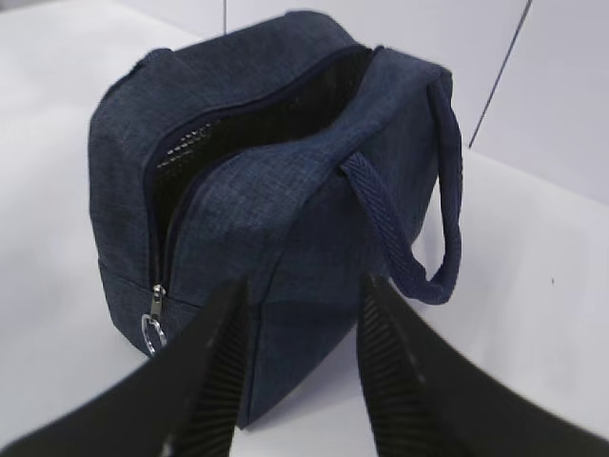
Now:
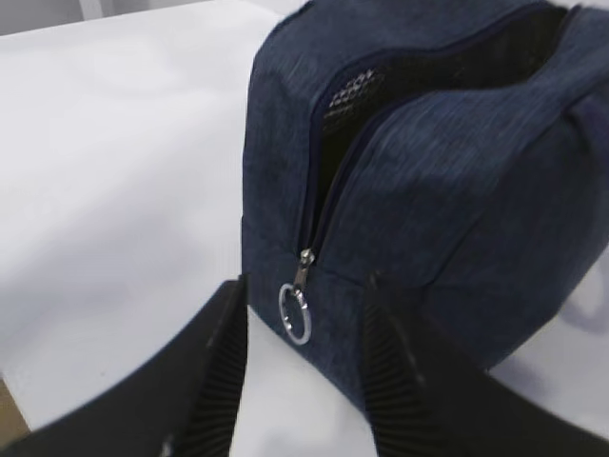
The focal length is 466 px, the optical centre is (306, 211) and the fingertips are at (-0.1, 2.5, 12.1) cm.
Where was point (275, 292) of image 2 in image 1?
[138, 321]
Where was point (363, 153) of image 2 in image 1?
[189, 209]
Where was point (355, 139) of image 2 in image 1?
[182, 196]
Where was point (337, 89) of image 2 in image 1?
[164, 151]
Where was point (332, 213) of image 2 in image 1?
[172, 256]
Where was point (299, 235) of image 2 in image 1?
[149, 273]
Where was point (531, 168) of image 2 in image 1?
[314, 215]
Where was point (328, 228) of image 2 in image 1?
[172, 267]
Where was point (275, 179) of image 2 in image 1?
[121, 228]
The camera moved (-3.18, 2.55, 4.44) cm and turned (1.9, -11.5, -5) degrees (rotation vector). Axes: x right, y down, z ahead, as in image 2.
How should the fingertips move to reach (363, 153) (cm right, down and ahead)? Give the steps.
In image 1: (189, 209)
Lens distortion: small
With the camera's turn undone = (189, 209) rotated by (-1.9, 11.5, 5) degrees = (285, 218)
Parallax in x = 285 - 363 = -78 px
Pixels from centre = 285 - 306 = -21 px
Depth = (focal length × move right - pixels from centre × move ahead) / parallax = (466 × (-3.18) - (-21) × 4.44) / (-78) = (-1481.88 - (-93.24)) / (-78) = -1388.64 / (-78) = 17.8 cm
Right of the camera = (x - centre x) × depth / focal length = (363 - 306) × 17.8 / 466 = 2.2 cm
Down from the camera = (y - centre y) × depth / focal length = (153 - 211) × 17.8 / 466 = -2.2 cm
From the fingertips = (right, down, depth) - fingertips = (2.2, -2.2, 17.8) - (-0.1, 2.5, 12.1) = (2.3, -4.7, 5.7) cm
Between the fingers? no
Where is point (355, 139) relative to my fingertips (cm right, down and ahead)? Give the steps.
In image 1: (182, 196)
Lens distortion: small
With the camera's turn undone = (182, 196) rotated by (-1.9, 11.5, 5) degrees = (279, 205)
Parallax in x = 279 - 355 = -76 px
Pixels from centre = 279 - 306 = -27 px
Depth = (focal length × move right - pixels from centre × move ahead) / parallax = (466 × (-3.18) - (-27) × 4.44) / (-76) = (-1481.88 - (-119.88)) / (-76) = -1362 / (-76) = 17.9 cm
Right of the camera = (x - centre x) × depth / focal length = (355 - 306) × 17.9 / 466 = 1.9 cm
Down from the camera = (y - centre y) × depth / focal length = (139 - 211) × 17.9 / 466 = -2.8 cm
From the fingertips = (right, down, depth) - fingertips = (1.9, -2.8, 17.9) - (-0.1, 2.5, 12.1) = (2.0, -5.3, 5.8) cm
Between the fingers? no
